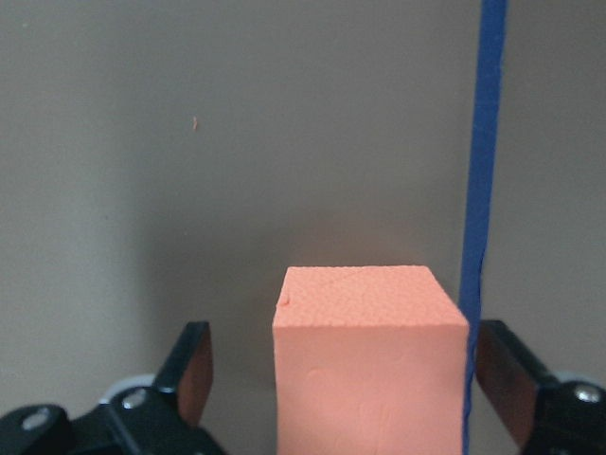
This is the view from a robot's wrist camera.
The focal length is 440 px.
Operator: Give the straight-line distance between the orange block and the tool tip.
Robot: Something like 2.7 centimeters.
